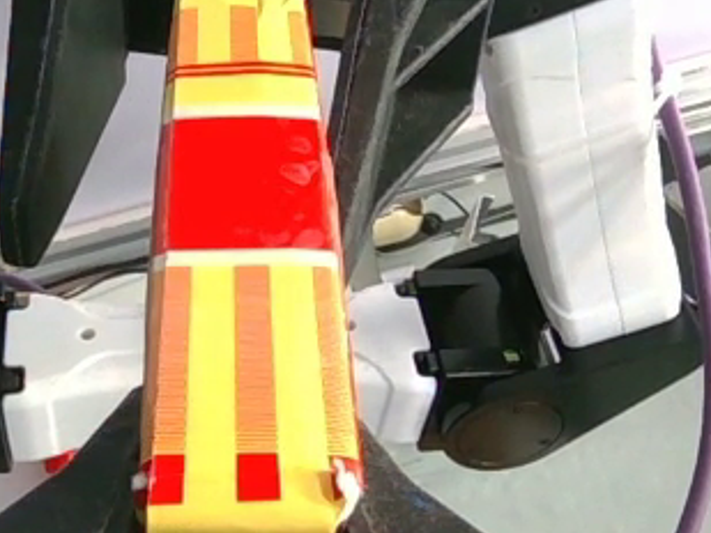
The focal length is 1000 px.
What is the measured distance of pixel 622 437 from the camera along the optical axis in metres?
2.750

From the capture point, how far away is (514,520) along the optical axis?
8.811 ft

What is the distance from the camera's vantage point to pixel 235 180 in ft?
0.385

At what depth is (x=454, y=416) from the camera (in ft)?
1.467

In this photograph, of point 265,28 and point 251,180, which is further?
point 265,28

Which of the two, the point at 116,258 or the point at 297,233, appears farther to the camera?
the point at 116,258

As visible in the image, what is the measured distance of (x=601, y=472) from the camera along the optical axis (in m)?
2.716

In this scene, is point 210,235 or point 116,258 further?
point 116,258

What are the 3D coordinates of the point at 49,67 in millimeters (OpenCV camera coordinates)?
(-49, -32, 157)

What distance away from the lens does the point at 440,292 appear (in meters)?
0.479

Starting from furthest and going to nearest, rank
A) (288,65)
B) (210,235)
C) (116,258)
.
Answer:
(116,258), (288,65), (210,235)

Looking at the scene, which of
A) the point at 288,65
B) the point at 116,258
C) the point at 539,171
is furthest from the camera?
the point at 116,258

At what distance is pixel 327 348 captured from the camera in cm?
10.0

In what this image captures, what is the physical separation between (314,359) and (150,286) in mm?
21

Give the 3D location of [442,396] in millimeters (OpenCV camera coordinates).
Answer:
(37, 58, 446)

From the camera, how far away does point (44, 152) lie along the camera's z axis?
0.514ft

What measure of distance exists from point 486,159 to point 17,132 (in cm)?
62.0

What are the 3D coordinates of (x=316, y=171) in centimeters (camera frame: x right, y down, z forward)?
(-0.5, -1.1, 12.1)

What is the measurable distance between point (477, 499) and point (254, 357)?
271.4cm

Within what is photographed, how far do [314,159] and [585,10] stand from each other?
217mm

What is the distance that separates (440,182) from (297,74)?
2.057ft

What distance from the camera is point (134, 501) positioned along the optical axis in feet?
0.319

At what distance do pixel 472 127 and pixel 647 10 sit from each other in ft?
1.396
